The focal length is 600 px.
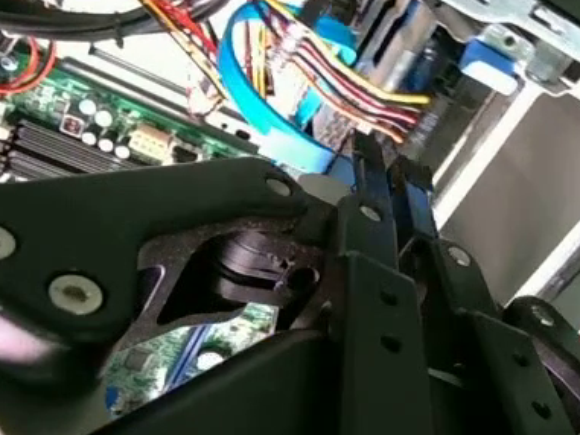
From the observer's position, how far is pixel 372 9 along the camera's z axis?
254mm

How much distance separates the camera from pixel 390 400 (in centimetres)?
7.2

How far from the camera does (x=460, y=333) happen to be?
9.9 cm

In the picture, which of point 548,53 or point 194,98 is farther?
point 194,98

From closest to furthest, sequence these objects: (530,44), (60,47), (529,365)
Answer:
1. (529,365)
2. (530,44)
3. (60,47)

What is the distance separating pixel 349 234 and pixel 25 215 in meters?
0.06

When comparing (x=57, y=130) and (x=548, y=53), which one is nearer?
(x=548, y=53)

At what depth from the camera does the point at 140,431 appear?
0.07 metres

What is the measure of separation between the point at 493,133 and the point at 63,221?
151 mm

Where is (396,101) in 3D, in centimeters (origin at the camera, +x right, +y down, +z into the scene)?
(3.3, -3.6, 18.3)

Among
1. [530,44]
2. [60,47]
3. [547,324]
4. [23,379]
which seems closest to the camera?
[23,379]

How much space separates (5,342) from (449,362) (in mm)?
67

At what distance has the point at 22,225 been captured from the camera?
76 millimetres

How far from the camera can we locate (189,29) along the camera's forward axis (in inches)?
9.92

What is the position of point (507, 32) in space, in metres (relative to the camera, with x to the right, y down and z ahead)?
(0.063, -0.054, 0.170)

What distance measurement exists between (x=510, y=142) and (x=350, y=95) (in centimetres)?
15.1

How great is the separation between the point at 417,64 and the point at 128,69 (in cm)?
19.9

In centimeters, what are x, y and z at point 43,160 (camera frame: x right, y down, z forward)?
(-13.7, -3.2, 35.0)

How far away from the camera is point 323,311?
98 mm

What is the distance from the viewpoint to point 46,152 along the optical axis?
348mm

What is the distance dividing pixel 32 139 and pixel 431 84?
0.796 ft

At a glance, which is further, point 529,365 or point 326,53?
point 326,53

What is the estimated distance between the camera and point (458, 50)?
18.2 cm
